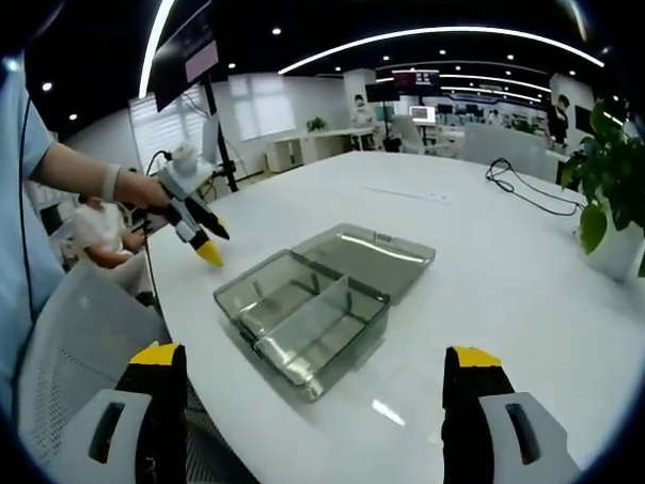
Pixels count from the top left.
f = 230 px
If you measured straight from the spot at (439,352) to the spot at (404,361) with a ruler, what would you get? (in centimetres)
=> 3.7 centimetres
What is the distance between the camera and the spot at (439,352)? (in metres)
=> 0.179 metres
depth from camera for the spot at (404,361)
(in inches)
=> 7.1 inches
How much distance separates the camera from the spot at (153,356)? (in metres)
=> 0.071 metres
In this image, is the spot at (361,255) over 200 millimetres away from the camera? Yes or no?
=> yes
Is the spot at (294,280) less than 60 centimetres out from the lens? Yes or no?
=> yes
